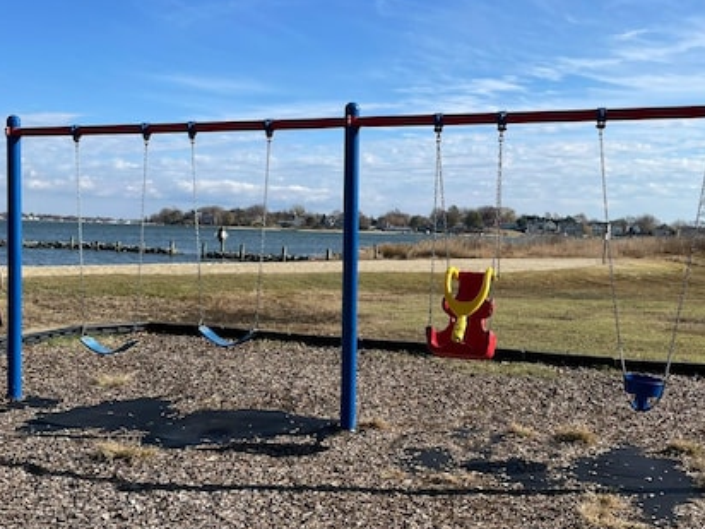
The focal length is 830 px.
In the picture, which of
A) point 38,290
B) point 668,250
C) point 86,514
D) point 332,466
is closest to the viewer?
point 86,514

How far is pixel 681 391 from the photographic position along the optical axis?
8.98 m

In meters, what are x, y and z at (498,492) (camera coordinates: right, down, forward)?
(0.98, 1.52, 5.50)

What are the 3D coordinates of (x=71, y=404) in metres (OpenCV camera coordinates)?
(-2.61, 1.31, 7.85)

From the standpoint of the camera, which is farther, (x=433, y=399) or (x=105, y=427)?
(x=433, y=399)

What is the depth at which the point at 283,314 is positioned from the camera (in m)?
16.4

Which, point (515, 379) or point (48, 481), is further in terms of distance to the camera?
point (515, 379)

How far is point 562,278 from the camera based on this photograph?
96.6 feet

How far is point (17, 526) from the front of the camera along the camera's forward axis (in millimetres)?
4690

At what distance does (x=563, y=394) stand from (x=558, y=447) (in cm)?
211

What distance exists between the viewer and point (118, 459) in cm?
607

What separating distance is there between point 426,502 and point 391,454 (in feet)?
3.71

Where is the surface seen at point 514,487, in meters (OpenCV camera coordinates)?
(1.10, 1.52, 5.62)

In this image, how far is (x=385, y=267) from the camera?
33133 mm

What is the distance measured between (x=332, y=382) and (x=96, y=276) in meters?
15.1

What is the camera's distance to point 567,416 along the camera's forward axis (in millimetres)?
7706

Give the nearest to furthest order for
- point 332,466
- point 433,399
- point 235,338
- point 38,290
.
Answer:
point 332,466 → point 433,399 → point 235,338 → point 38,290

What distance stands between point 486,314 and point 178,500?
300cm

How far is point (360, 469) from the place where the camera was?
19.5 feet

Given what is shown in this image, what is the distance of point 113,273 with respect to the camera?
2410 centimetres

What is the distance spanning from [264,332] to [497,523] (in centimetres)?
751

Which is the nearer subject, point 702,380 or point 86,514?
point 86,514

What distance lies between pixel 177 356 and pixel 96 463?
459 cm
